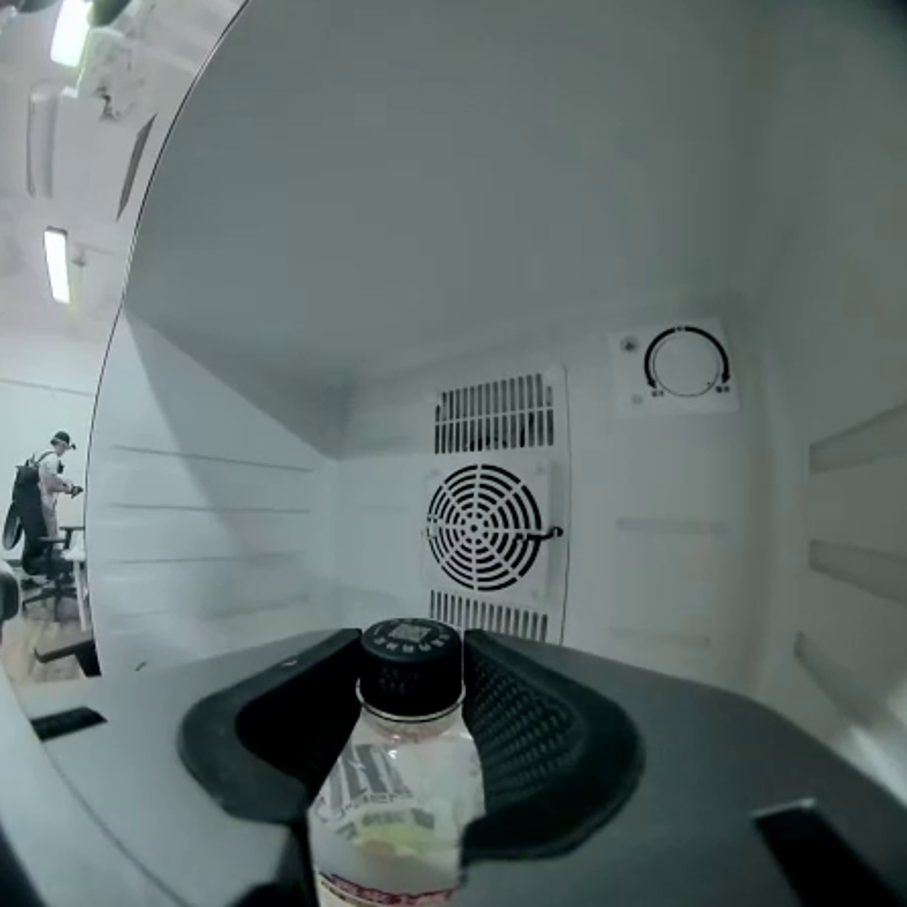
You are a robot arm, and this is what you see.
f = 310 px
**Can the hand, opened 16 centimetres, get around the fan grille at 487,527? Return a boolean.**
true

